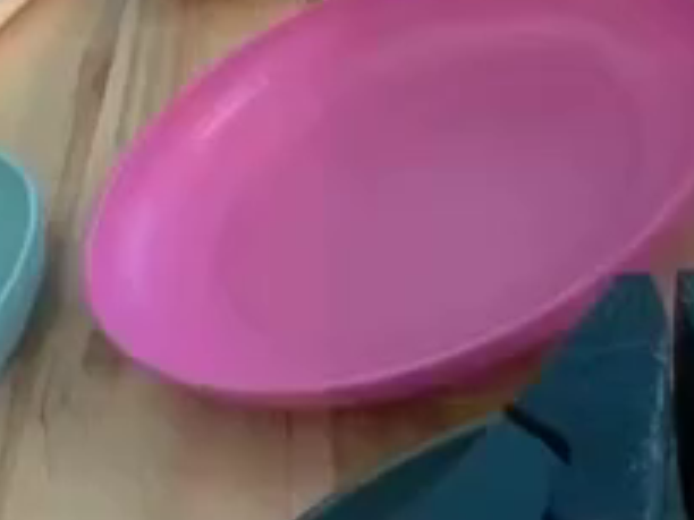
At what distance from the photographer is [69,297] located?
37.3cm

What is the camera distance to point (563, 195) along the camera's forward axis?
0.315 m

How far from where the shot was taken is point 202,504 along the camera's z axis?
0.285 meters

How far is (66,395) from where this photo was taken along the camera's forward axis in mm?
337

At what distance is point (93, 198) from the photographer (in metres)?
0.416

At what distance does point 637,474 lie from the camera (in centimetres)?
6.6

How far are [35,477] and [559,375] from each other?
0.848 ft

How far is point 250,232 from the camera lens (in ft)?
1.180

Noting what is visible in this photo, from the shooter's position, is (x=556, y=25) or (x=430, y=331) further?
(x=556, y=25)

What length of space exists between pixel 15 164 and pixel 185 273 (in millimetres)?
103

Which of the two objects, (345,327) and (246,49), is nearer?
(345,327)

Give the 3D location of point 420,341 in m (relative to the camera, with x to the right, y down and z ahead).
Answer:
(0.020, 0.021, 0.294)

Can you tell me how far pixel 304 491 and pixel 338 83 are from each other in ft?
0.562

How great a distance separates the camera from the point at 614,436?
0.071 m

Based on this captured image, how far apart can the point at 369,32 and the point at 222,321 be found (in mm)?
130

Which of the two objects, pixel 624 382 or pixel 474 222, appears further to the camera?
pixel 474 222

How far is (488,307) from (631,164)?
0.202ft

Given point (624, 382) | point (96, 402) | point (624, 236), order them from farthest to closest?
point (96, 402), point (624, 236), point (624, 382)

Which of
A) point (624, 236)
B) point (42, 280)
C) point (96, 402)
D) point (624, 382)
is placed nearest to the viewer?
point (624, 382)

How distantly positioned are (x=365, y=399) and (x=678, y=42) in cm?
14.9

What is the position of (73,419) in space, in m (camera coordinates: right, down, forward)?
(-0.072, 0.043, 0.328)

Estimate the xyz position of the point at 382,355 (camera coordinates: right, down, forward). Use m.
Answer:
(0.010, 0.025, 0.296)

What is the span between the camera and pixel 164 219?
1.192 ft
